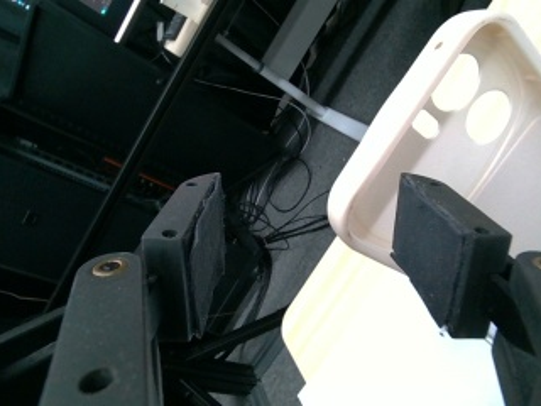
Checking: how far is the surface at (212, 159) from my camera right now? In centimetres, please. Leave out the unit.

162.4

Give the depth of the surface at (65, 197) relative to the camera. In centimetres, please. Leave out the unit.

114.4

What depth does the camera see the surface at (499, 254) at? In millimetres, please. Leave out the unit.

71

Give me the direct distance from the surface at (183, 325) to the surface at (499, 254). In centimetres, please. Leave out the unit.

6.8

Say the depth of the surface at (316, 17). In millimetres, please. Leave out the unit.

1449

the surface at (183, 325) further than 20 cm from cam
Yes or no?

No

